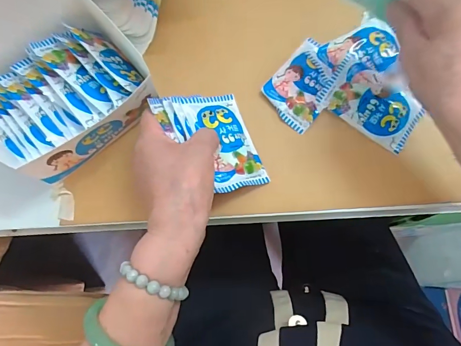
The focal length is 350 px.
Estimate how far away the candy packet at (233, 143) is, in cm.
34.6
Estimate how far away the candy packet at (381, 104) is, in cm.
36.7
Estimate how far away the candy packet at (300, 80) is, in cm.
37.8
